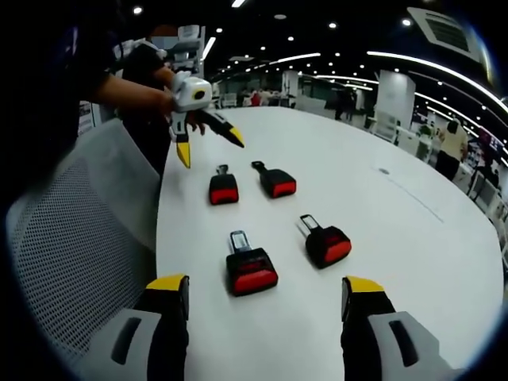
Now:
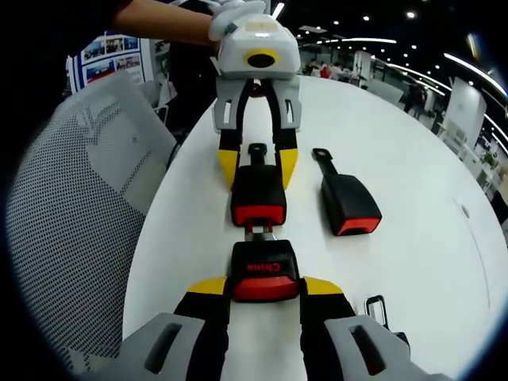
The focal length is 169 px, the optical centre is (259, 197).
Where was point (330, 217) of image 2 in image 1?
[267, 189]
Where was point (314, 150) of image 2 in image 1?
[252, 163]
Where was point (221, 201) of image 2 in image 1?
[204, 198]
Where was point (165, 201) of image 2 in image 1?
[167, 206]
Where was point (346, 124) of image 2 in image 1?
[273, 141]
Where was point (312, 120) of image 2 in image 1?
[247, 144]
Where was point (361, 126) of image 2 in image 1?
[285, 140]
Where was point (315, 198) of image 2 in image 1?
[257, 185]
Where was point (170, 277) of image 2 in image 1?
[187, 239]
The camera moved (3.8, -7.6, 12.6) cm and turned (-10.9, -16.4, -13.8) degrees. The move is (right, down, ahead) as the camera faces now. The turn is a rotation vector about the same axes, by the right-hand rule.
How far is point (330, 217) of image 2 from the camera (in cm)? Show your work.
Match in image 1: (267, 189)
Lens distortion: too large to triangulate
Depth: about 15.9 cm
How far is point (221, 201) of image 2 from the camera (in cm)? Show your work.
Match in image 1: (204, 198)
Lens distortion: small
Corrected for the turn = (204, 198) rotated by (10.9, 16.4, 13.8) degrees = (258, 159)
Shift in y = 159 - 201 = -42 px
Pixels from centre = 159 - 197 = -38 px
Depth = (focal length * move down - pixels from centre * move ahead) / shift = (169 * (-7.6) - (-38) * 12.6) / (-42) = (-1284.4 - (-478.8)) / (-42) = -805.6 / (-42) = 19.2 cm
